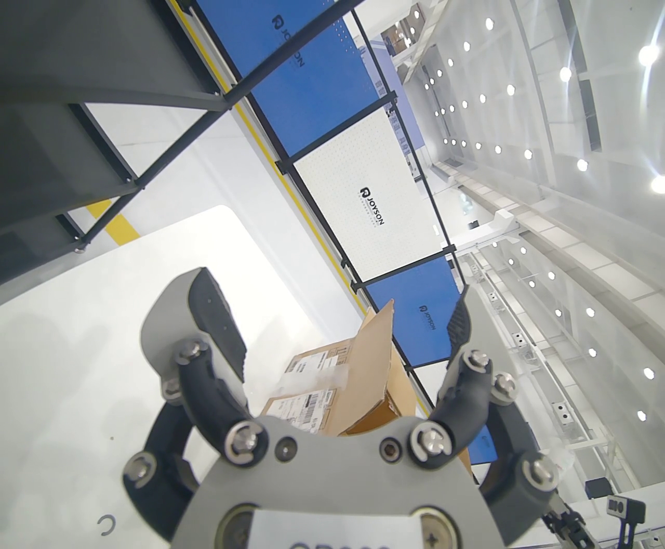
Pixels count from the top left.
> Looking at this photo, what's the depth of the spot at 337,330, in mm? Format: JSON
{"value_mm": 2296}
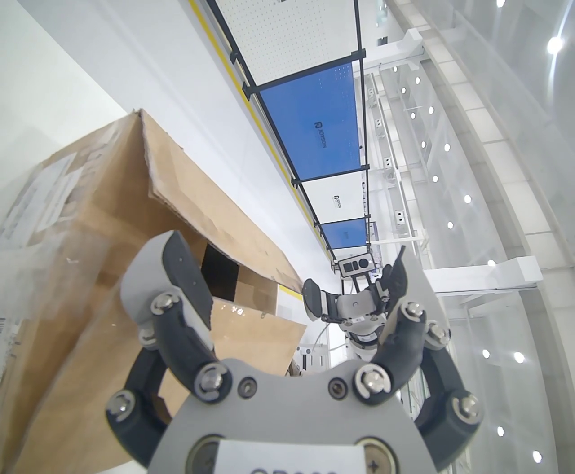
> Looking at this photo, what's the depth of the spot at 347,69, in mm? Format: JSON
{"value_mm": 2017}
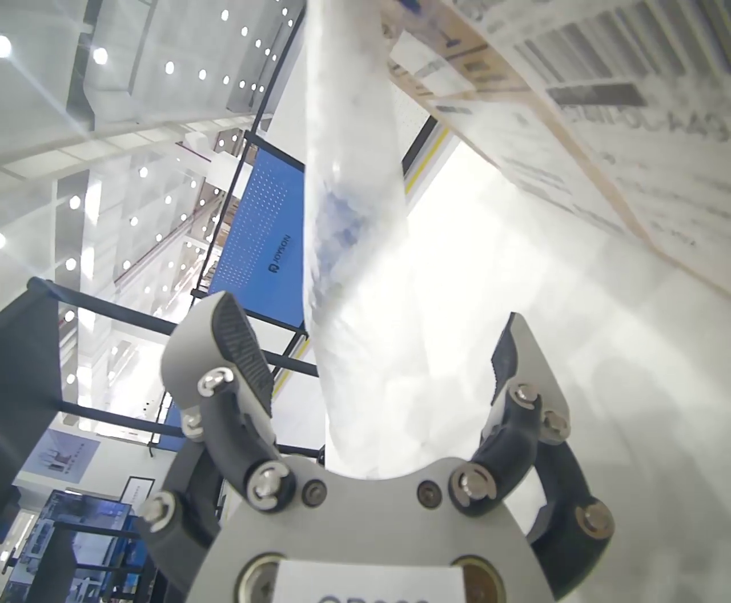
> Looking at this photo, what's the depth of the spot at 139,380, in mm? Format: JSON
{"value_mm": 4264}
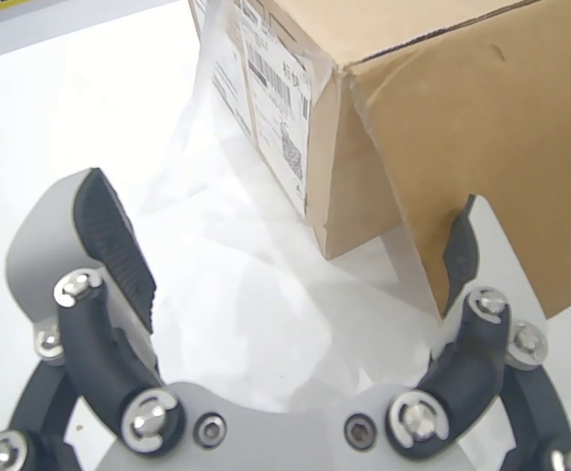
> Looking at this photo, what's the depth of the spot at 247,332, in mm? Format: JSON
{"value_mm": 236}
